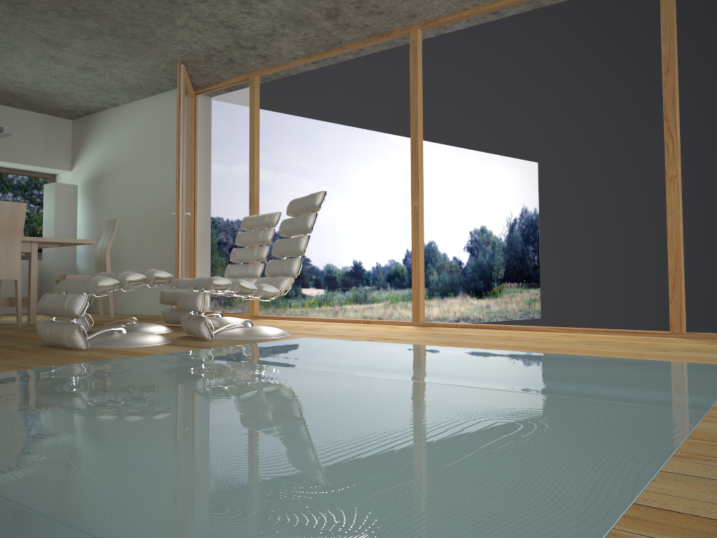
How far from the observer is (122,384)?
2.20 m

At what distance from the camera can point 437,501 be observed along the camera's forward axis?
1015 millimetres

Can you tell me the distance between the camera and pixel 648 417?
163cm

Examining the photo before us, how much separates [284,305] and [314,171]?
128 cm

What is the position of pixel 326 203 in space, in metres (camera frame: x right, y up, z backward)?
(-0.29, 0.42, -5.59)

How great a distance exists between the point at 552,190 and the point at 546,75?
0.83m

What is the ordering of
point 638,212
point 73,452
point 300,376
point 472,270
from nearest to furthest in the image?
point 73,452 → point 300,376 → point 638,212 → point 472,270

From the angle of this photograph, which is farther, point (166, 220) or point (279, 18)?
point (166, 220)

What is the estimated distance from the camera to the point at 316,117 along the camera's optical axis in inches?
224

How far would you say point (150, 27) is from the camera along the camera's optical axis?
5095 mm

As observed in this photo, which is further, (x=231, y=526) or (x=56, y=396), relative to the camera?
(x=56, y=396)

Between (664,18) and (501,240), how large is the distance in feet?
5.84

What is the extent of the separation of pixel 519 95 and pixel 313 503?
13.3ft

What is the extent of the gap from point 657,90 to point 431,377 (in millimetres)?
2780

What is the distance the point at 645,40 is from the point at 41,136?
6808 millimetres

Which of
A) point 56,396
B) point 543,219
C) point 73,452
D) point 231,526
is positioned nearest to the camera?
point 231,526

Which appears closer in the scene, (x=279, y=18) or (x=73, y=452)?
(x=73, y=452)

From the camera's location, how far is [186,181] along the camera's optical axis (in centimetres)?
618

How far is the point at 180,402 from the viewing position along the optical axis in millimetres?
1860

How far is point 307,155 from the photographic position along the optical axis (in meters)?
5.75

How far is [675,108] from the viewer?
3900mm

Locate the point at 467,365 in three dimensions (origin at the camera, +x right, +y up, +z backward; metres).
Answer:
(0.46, -0.49, -2.64)

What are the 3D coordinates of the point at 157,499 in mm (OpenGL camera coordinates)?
(-332, -413, -1027)
